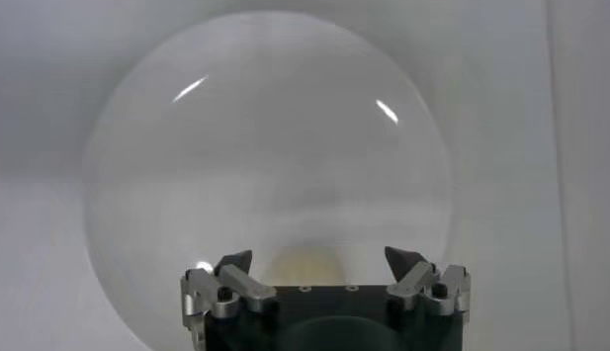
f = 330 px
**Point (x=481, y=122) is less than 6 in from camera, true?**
no

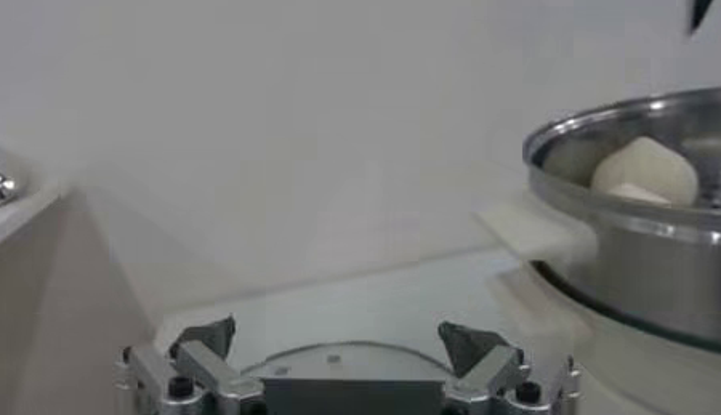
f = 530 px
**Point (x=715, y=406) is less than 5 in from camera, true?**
no

